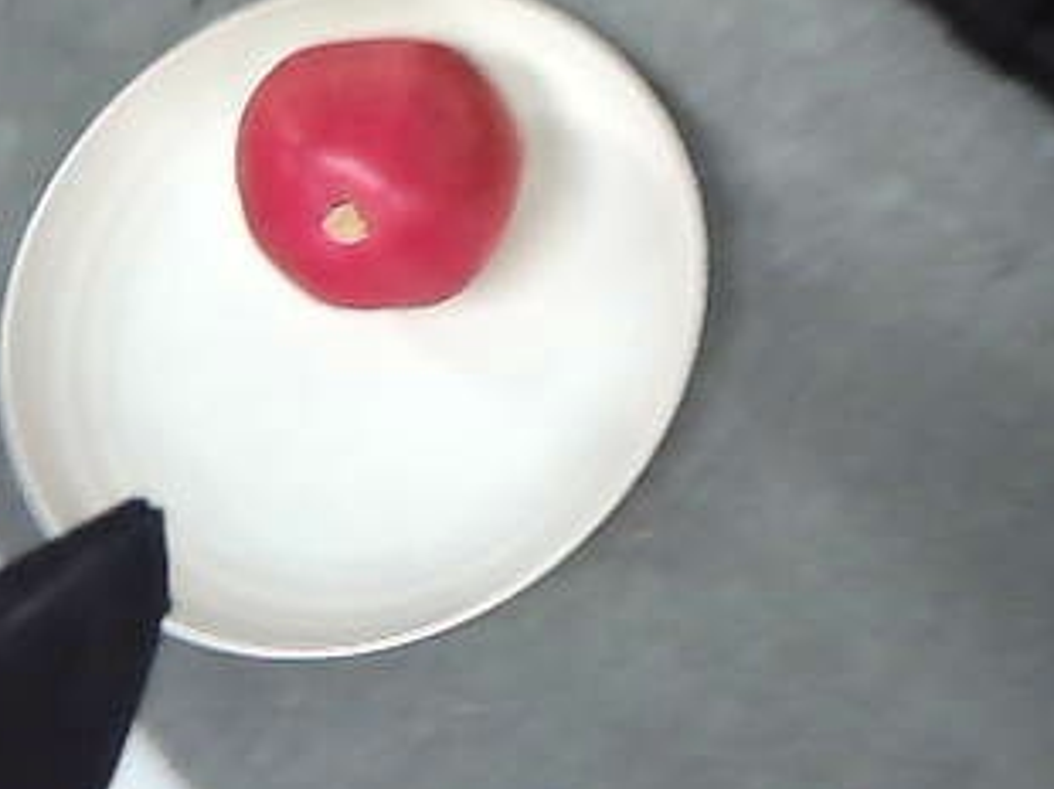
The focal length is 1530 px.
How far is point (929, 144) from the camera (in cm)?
46.6
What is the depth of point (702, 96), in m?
0.478
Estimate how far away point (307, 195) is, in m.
0.395
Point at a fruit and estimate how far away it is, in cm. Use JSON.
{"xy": [375, 175], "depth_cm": 39.2}
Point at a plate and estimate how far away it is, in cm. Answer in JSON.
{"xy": [474, 457], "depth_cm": 44.0}
